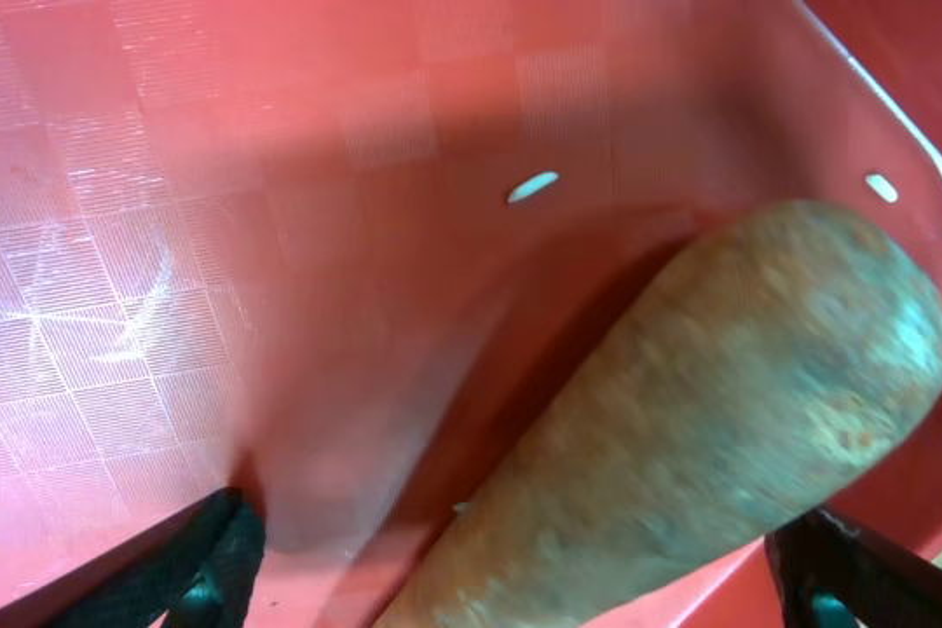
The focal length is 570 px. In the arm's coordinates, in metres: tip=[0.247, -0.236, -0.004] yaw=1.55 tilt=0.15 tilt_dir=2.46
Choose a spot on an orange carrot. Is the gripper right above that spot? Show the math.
Orange carrot: at (705, 419)
Going straight down, the gripper lands at: (507, 516)
Error right in the picture ≈ 0.024 m
Error up in the picture ≈ 0.027 m
Picture right, in the arm's axes = (cos(yaw), sin(yaw)) = (cos(1.55), sin(1.55)) = (0.021, 1.000)
Picture up, in the arm's axes = (-sin(yaw), cos(yaw)) = (-1.000, 0.021)
Move = error right * picture right + error up * picture up = 0.024 * (0.021, 1.000) + 0.027 * (-1.000, 0.021) = (-0.026, 0.025) m
Goal = tip + move = (0.247, -0.236) + (-0.026, 0.025) = (0.221, -0.211) m
Distance to move = sqrt((-0.026)^2 + 0.025^2) = 0.036 m
Lined up (within 0.02 m)? 0.036 >= 0.02, so no
